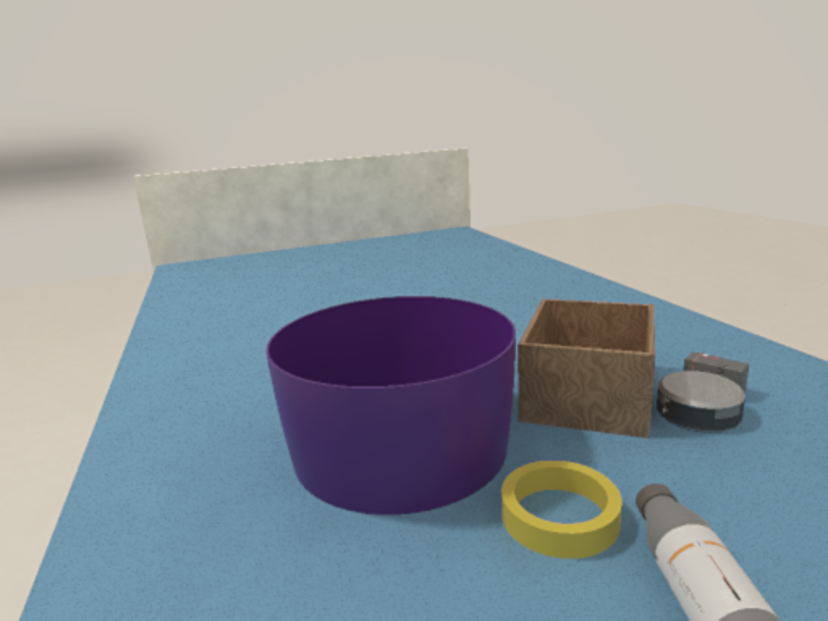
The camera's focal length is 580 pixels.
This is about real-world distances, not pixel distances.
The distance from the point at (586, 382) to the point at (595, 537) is 19.2 cm.
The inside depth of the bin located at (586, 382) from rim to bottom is 8.8 cm.
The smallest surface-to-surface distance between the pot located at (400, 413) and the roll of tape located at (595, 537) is 2.4 cm.
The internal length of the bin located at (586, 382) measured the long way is 15.1 cm.
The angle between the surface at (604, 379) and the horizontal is 90°.
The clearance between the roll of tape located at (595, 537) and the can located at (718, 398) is 15.5 cm.
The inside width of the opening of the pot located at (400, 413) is 23.9 cm.
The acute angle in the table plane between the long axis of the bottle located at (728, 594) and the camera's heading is 0°.
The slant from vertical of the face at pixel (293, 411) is 4°.
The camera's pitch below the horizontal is 19°.
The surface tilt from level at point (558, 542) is 90°.
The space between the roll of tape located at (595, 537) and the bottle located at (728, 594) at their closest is 1.1 cm.
